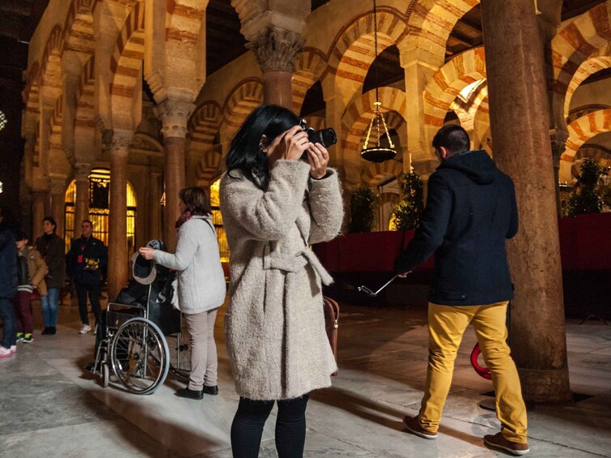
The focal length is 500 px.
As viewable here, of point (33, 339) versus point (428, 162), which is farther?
point (428, 162)

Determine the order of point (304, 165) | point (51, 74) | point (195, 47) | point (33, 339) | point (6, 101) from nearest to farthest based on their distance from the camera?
point (304, 165) < point (33, 339) < point (195, 47) < point (51, 74) < point (6, 101)

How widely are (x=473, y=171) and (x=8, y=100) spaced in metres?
18.8

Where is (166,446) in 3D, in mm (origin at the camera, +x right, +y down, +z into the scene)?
(-638, 1000, 2289)

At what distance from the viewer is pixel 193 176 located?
16363 mm

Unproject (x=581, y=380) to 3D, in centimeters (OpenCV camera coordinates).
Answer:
(186, 102, 337)

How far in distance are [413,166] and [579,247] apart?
3.82m

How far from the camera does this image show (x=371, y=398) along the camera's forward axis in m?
3.05

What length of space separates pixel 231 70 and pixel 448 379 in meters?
13.6

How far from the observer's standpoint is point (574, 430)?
93.7 inches

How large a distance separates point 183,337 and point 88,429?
10.8ft

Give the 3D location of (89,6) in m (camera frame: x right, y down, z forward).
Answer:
(-4.52, -4.67, 10.41)

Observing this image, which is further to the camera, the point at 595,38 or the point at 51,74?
the point at 51,74

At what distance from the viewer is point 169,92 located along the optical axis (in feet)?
25.1

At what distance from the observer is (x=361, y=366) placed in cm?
395

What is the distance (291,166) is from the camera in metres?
1.36

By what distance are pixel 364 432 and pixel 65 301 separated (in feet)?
34.2

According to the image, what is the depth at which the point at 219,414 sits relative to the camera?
9.16ft

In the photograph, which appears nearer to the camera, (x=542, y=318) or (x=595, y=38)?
(x=542, y=318)

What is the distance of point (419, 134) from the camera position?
961 centimetres

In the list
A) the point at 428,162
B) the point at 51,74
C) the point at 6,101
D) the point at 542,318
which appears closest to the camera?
the point at 542,318

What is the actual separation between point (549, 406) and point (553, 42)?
29.0 ft

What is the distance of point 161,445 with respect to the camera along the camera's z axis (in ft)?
7.55
